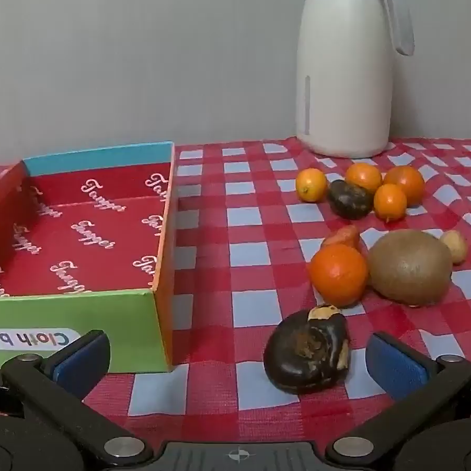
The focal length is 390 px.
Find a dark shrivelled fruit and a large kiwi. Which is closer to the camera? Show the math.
Dark shrivelled fruit: pixel (307, 349), depth ≈ 18.5 cm
Large kiwi: pixel (409, 264), depth ≈ 22.1 cm
Comparison: 18.5 < 22.1
Answer: dark shrivelled fruit
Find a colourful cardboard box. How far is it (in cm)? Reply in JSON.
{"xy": [63, 250], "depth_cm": 30.8}
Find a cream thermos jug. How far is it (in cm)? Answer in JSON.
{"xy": [345, 52], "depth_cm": 40.9}
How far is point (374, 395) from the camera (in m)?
0.180
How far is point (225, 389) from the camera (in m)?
0.192
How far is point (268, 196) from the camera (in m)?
0.389
